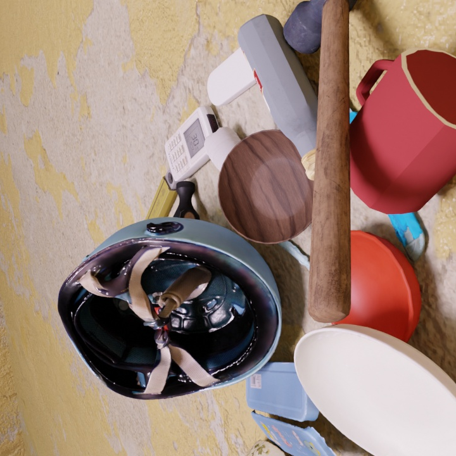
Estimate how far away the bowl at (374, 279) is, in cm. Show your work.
Edge pixels: (389, 241), (376, 329)
Actual span ≈ 8.3 cm
Apparent span = sqrt((389 - 376)^2 + (329 - 241)^2) = 89 px
Focal length ≈ 580 px
Distance = focal length * actual span / apparent span = 580 * 8.3 / 89 = 54.1 cm
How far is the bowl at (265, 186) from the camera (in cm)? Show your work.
Edge pixels: (268, 129), (268, 244)
Actual span ≈ 12.2 cm
Apparent span = 244 - 129 = 115 px
Distance = focal length * actual span / apparent span = 580 * 12.2 / 115 = 61.5 cm
